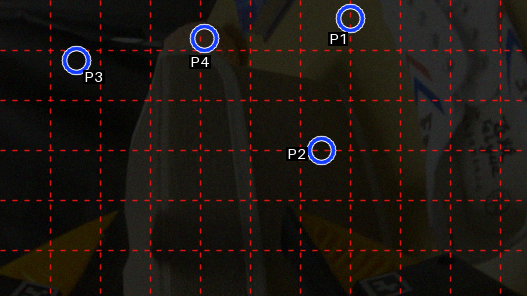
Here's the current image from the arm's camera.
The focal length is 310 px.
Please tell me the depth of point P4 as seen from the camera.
About 46.6 centimetres.

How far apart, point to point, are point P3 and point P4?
About 49.1 centimetres.

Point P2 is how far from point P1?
About 16.2 centimetres.

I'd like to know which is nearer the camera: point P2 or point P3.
Point P2.

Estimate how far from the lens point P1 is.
About 27.7 centimetres.

